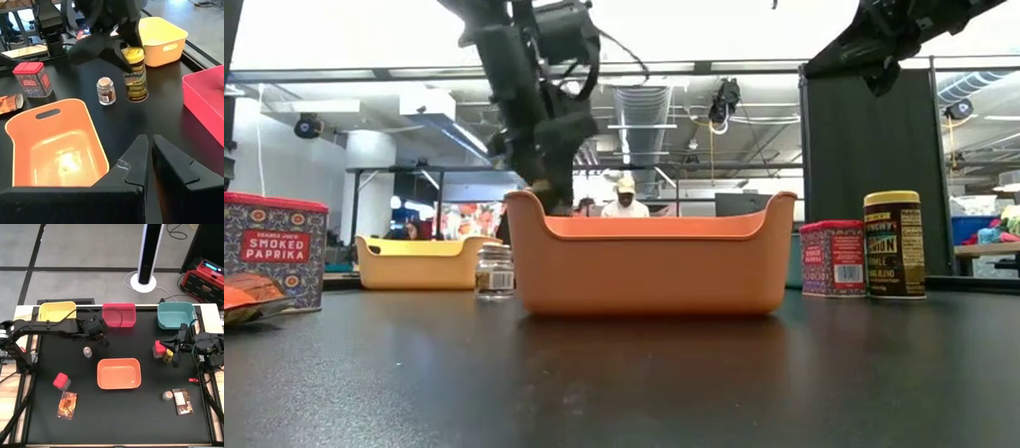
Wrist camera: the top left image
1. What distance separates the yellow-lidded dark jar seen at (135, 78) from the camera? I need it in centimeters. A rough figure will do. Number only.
40
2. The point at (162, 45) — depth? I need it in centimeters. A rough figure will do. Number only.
54
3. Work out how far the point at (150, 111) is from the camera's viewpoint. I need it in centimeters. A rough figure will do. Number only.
46
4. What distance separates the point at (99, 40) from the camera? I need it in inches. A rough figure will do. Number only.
12
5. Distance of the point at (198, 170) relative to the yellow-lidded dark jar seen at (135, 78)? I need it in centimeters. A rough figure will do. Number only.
34
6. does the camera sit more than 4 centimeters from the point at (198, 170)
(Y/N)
Y
